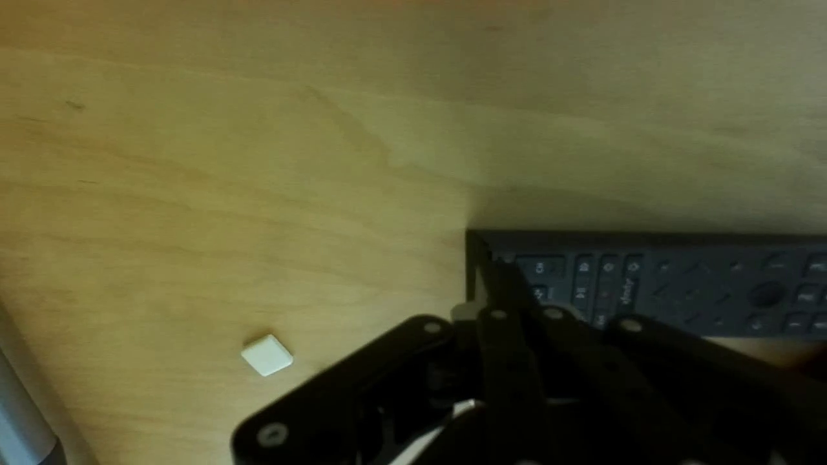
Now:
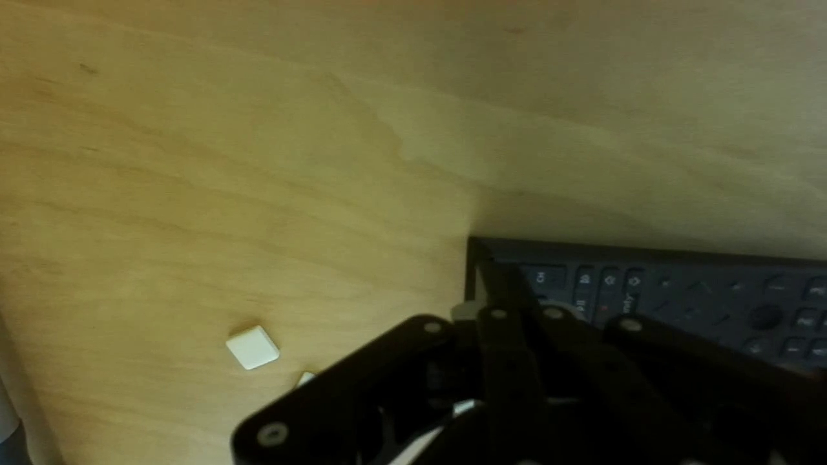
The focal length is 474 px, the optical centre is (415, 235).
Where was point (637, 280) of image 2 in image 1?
[636, 265]
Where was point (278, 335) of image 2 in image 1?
[290, 342]
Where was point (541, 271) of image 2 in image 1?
[540, 262]
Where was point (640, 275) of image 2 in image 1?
[639, 260]
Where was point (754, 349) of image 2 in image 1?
[756, 325]
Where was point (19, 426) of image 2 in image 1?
[57, 443]
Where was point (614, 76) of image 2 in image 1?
[599, 66]
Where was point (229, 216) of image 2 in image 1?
[229, 234]
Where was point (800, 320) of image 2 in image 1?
[800, 296]
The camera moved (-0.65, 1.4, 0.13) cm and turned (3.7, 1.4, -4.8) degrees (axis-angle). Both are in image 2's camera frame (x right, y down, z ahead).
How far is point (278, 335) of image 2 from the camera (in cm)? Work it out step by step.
Match in image 1: (290, 342)
Lens distortion: small
Without the rotation = (290, 342) rotated by (-3.7, -1.4, 4.8) degrees = (265, 364)
Parallax in y = 364 − 335 = 29 px
Pixels from centre = 364 − 235 = 129 px
Depth = (focal length × move down − pixels from centre × move ahead) / parallax = (474 × 1.4 − 129 × 0.13) / 29 = (663.6 − 16.77) / 29 = 646.83 / 29 = 22.3 cm
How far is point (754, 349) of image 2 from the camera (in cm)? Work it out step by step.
Match in image 1: (756, 325)
Lens distortion: small
Without the rotation = (756, 325) rotated by (-3.7, -1.4, 4.8) degrees = (734, 383)
Parallax in y = 383 − 349 = 34 px
Pixels from centre = 383 − 235 = 148 px
Depth = (focal length × move down − pixels from centre × move ahead) / parallax = (474 × 1.4 − 148 × 0.13) / 34 = (663.6 − 19.24) / 34 = 644.36 / 34 = 19.0 cm
